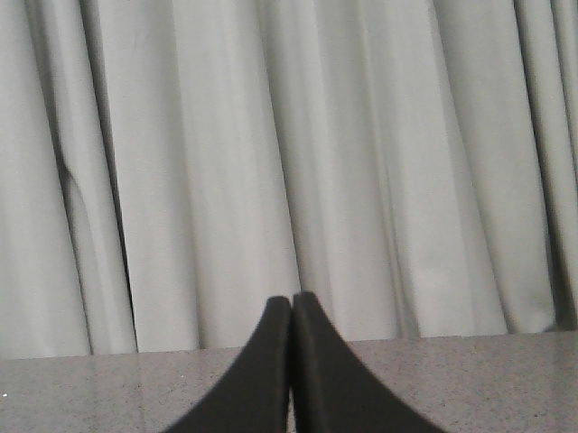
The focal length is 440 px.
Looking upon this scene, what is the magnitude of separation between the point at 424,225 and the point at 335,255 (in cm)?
13.8

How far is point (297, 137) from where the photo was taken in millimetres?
677

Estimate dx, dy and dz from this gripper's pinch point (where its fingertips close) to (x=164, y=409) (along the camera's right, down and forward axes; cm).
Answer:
(-14.6, 19.9, 39.2)

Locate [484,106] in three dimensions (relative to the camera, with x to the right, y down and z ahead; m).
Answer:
(0.277, -0.144, 0.642)

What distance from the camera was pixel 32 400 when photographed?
55.3cm

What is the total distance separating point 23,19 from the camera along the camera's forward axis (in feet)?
2.205

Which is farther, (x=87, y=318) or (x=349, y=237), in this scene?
(x=87, y=318)

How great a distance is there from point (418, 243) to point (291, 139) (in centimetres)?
24.7

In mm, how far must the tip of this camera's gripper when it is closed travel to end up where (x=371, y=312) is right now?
575

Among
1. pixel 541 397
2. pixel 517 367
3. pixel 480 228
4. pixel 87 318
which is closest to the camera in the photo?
pixel 541 397

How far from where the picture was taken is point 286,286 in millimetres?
667

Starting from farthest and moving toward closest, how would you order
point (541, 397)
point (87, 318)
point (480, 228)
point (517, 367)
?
point (87, 318) > point (480, 228) > point (517, 367) > point (541, 397)

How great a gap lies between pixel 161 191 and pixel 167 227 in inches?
2.18

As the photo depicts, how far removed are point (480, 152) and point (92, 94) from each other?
1.910 feet

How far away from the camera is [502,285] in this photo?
0.658 meters

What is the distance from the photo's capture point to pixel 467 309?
65.1 cm

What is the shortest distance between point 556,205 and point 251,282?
1.518ft

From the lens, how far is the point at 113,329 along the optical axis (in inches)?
27.27

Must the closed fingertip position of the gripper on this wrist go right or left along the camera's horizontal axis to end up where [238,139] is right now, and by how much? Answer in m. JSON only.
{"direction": "left", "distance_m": 0.080}

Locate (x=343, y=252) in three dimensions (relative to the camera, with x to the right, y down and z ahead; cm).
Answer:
(7.7, 6.8, 66.2)

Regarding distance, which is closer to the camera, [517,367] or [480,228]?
[517,367]

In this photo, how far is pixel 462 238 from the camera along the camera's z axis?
25.45 inches

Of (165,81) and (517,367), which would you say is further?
(165,81)

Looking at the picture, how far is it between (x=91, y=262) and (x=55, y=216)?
0.294ft

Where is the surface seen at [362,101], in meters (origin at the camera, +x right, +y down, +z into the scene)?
(0.107, -0.160, 0.670)

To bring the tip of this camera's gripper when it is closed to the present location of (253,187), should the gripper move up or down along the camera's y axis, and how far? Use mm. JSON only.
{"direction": "up", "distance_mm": 62}

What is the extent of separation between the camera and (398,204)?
667 millimetres
